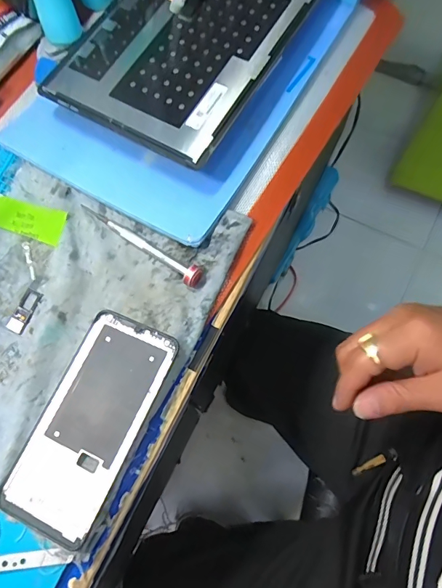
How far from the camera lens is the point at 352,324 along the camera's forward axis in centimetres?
137.0

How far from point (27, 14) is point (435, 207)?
1165 mm

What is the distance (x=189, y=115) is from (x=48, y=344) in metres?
0.22

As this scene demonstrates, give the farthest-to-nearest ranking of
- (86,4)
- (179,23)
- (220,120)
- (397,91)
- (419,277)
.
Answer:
(397,91)
(419,277)
(86,4)
(179,23)
(220,120)

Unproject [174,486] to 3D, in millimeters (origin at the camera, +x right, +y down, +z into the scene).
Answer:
(-119, 494, 1001)

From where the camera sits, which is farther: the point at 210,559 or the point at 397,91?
the point at 397,91

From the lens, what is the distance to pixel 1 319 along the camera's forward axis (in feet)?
1.07

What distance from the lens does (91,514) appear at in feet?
0.88

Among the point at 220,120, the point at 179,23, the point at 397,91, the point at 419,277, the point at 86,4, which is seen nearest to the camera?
the point at 220,120

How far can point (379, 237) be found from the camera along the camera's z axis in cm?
127.6

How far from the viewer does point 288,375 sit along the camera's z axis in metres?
0.61

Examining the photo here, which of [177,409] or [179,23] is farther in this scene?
[179,23]

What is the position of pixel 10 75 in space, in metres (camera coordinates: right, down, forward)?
(-0.209, -0.214, 0.414)

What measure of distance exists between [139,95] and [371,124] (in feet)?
4.03

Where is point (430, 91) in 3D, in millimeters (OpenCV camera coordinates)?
(700, -675, 1460)

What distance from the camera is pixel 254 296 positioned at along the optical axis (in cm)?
67.4

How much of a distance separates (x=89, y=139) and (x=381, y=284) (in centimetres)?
113.5

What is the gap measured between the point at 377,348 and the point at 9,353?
27.9 cm

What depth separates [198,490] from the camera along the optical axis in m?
1.00

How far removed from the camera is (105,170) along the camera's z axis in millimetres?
361

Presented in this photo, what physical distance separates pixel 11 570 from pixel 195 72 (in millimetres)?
409

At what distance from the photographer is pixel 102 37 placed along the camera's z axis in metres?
0.37

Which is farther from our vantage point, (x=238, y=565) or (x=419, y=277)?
(x=419, y=277)
